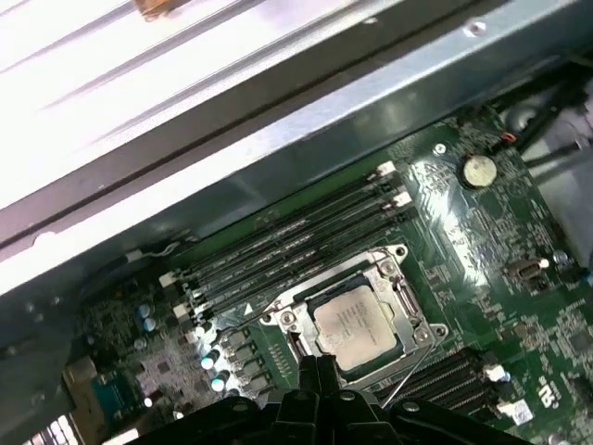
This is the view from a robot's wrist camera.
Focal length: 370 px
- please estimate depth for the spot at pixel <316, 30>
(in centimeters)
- ~26.7 centimeters.
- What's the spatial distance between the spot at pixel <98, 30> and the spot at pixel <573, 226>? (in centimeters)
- ~36.3 centimeters.
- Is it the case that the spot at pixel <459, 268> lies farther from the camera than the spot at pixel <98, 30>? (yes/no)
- No.
